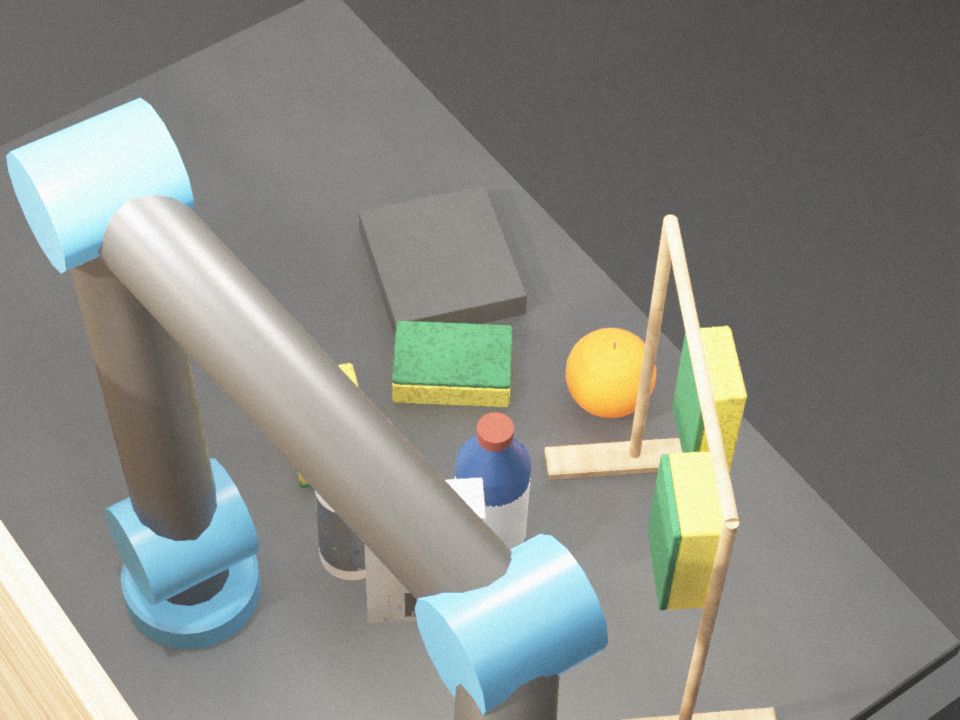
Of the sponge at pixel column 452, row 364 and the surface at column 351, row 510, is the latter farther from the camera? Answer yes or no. No
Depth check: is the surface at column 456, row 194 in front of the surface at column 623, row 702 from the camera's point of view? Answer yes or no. No
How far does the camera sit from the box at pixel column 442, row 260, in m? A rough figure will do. About 2.0 meters
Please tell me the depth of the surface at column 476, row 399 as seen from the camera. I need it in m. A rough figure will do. About 1.9 meters
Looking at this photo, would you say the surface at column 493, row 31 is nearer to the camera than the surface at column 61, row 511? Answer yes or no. No
